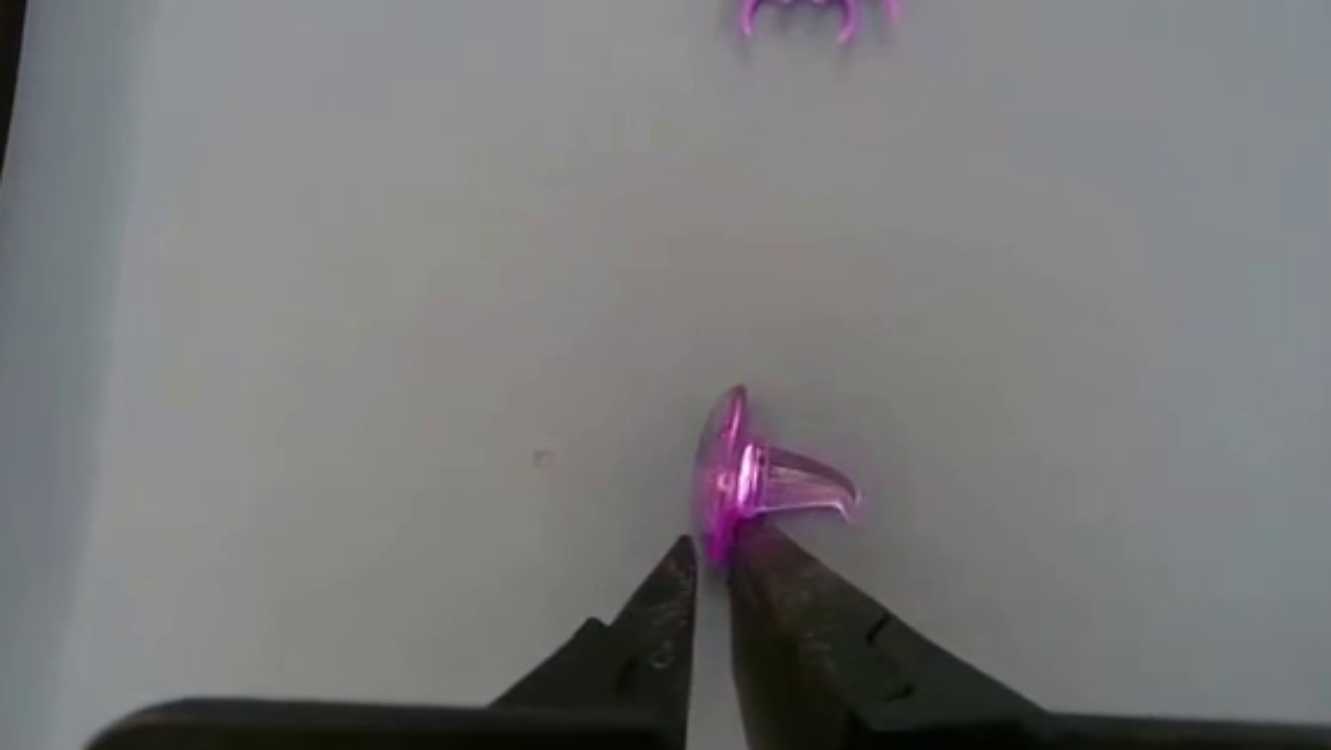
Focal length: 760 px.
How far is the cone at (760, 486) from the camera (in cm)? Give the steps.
Actual span ≈ 1.8 cm
Endpoints: (706, 548), (791, 452)
Span in pixels = √((791 − 706)² + (548 − 452)²) = 128 px
Depth = focal length × actual span ÷ span in pixels = 760 × 1.8 ÷ 128 = 10.7 cm
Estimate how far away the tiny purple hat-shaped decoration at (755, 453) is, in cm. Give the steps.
Actual span ≈ 1.8 cm
Endpoints: (731, 388), (778, 513)
Span in pixels = √((778 − 731)² + (513 − 388)²) = 134 px
Depth = focal length × actual span ÷ span in pixels = 760 × 1.8 ÷ 134 = 10.2 cm
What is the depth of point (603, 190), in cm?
11.0
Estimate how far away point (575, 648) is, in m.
0.068
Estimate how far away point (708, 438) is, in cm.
10.5
